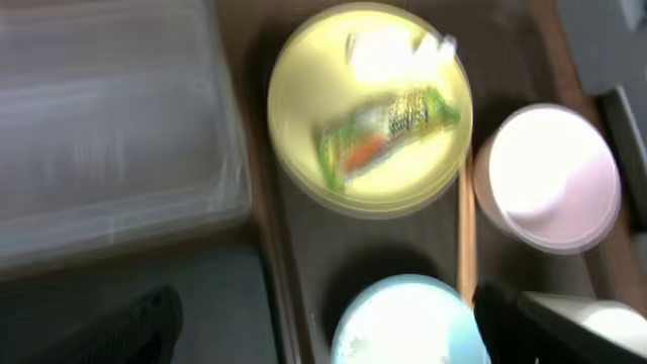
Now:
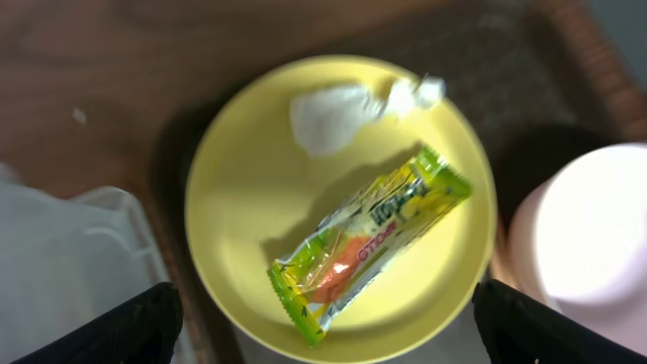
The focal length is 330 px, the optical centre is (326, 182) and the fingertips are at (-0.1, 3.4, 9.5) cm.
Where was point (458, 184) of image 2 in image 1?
[450, 118]
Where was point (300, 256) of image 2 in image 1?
[339, 136]
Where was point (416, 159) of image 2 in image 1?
[426, 95]
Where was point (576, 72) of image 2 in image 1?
[544, 66]
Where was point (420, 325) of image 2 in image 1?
[408, 198]
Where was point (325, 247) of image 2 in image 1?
[356, 136]
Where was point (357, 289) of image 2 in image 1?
[372, 166]
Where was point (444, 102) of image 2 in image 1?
[454, 60]
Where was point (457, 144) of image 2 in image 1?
[455, 90]
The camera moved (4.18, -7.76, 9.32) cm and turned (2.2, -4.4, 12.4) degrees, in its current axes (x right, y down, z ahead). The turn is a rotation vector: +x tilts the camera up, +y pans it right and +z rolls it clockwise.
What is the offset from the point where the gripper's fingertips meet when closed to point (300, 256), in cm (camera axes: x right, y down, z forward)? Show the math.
In image 1: (339, 136)
Lens distortion: small
Corrected for the turn = (339, 136) rotated by (-2.2, 4.4, -12.4) degrees = (355, 144)
Shift in y = 144 - 256 = -112 px
Pixels from centre = 144 - 182 = -38 px
Depth = (focal length * move down - pixels from centre * move ahead) / shift = (330 * (-7.76) - (-38) * 9.32) / (-112) = (-2560.8 - (-354.16)) / (-112) = -2206.64 / (-112) = 19.7 cm
Right of the camera = (x - centre x) * depth / focal length = (300 - 326) * 19.7 / 330 = -1.6 cm
Down from the camera = (y - centre y) * depth / focal length = (256 - 182) * 19.7 / 330 = 4.4 cm
Offset = (right, down, depth) - fingertips = (-1.6, 4.4, 19.7) - (-0.1, 3.4, 9.5) = (-1.5, 1.0, 10.2) cm
Between the fingers? no
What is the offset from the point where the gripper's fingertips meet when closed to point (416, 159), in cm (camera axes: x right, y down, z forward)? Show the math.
In image 1: (426, 95)
Lens distortion: small
Corrected for the turn = (426, 95) rotated by (-2.2, 4.4, -12.4) degrees = (433, 84)
Shift in y = 84 - 159 = -75 px
Pixels from centre = 84 - 182 = -98 px
Depth = (focal length * move down - pixels from centre * move ahead) / shift = (330 * (-7.76) - (-98) * 9.32) / (-75) = (-2560.8 - (-913.36)) / (-75) = -1647.44 / (-75) = 22.0 cm
Right of the camera = (x - centre x) * depth / focal length = (416 - 326) * 22.0 / 330 = 6.0 cm
Down from the camera = (y - centre y) * depth / focal length = (159 - 182) * 22.0 / 330 = -1.5 cm
Offset = (right, down, depth) - fingertips = (6.0, -1.5, 22.0) - (-0.1, 3.4, 9.5) = (6.1, -4.9, 12.5) cm
Between the fingers? no
